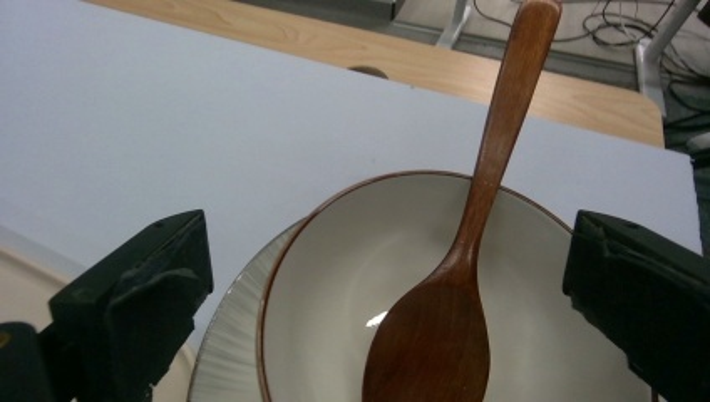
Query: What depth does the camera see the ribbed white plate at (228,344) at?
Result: 6.0 in
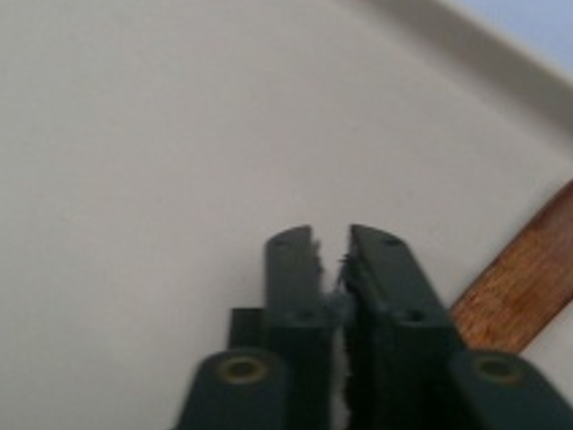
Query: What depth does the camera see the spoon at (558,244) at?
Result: 4.5 in
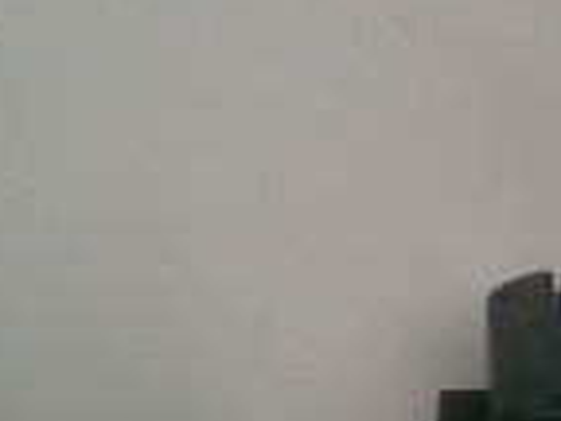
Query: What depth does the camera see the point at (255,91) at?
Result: 5.7 in
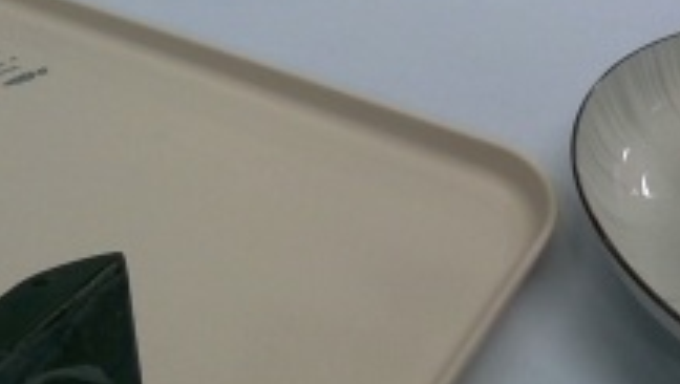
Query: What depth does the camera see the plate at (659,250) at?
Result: 8.1 in
